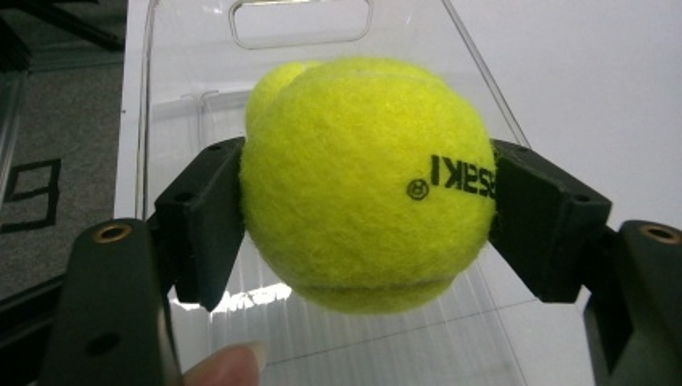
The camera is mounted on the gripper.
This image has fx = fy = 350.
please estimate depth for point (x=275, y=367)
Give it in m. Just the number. 0.168
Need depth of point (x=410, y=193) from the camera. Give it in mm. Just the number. 78
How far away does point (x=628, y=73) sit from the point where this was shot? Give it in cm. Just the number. 29.5
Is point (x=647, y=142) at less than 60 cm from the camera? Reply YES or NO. YES
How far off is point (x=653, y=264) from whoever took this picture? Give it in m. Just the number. 0.062
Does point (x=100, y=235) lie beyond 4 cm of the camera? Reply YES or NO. YES
